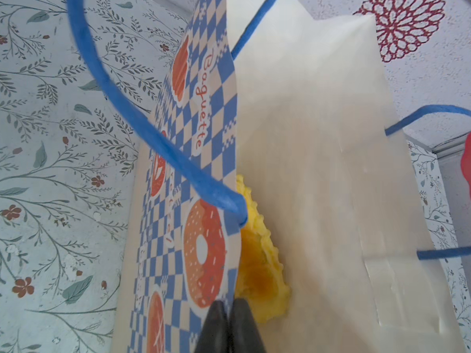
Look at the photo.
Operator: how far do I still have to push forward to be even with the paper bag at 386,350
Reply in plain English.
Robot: It's 1.2 in.
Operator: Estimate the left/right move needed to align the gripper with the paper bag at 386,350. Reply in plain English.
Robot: Approximately 3.6 in right.
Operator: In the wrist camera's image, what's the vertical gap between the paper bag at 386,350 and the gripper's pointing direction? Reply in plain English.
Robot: 2.9 in down in the tool frame.
